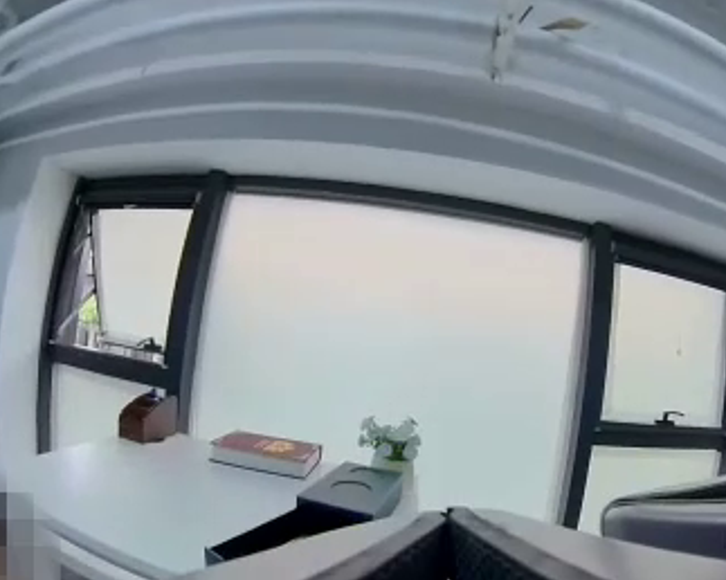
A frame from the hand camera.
The range from the camera to point (x=619, y=138) is 3.3 feet.
Point (x=234, y=320) has a depth from the camera of 4.6 feet.
The distance between the lens and point (x=302, y=250) is 4.7 feet.
The segment joining point (x=302, y=250) and point (x=549, y=140) has a length of 3.4 feet.
Point (x=192, y=102) appears at a camera distance of 4.2 feet.
